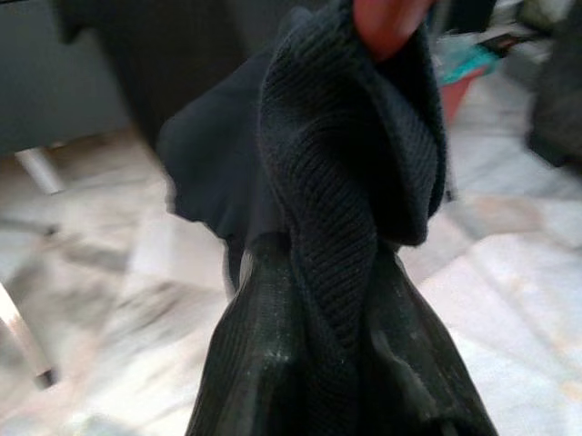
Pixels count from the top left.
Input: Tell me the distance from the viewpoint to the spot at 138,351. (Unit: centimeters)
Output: 74.4 cm.
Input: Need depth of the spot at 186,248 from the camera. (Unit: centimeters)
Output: 87.8 cm.
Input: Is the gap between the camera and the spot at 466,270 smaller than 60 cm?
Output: No.
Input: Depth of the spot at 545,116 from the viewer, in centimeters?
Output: 93.7 cm.
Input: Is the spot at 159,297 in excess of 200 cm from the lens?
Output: No.
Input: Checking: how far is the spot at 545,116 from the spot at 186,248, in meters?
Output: 0.963 m.
